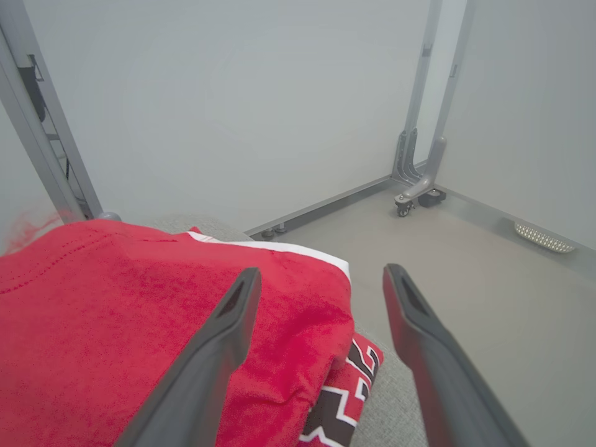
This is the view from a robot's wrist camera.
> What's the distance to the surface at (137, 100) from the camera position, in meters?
0.568m.
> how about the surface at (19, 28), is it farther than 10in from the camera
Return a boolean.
True
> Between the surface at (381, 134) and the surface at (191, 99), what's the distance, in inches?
23.8in.
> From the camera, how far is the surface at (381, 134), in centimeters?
99.4cm.
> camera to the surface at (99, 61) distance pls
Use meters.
0.517m.
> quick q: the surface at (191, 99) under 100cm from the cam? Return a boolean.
True
